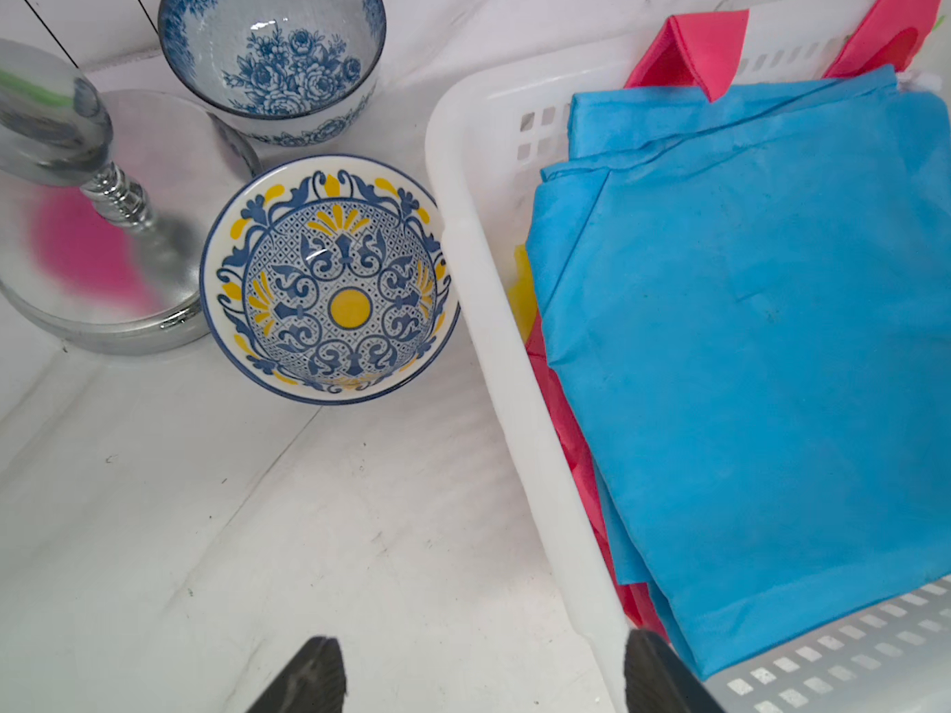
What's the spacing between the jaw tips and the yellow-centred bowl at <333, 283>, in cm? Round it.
The yellow-centred bowl at <333, 283> is 21 cm away.
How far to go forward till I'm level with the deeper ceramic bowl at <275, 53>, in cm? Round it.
28 cm from the fingertips.
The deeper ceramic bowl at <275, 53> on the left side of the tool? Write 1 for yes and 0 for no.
1
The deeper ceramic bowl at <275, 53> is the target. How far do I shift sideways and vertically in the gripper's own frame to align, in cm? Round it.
You'd move 12 cm left and 13 cm up.
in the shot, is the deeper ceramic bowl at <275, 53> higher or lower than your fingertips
The deeper ceramic bowl at <275, 53> is higher in the shot.
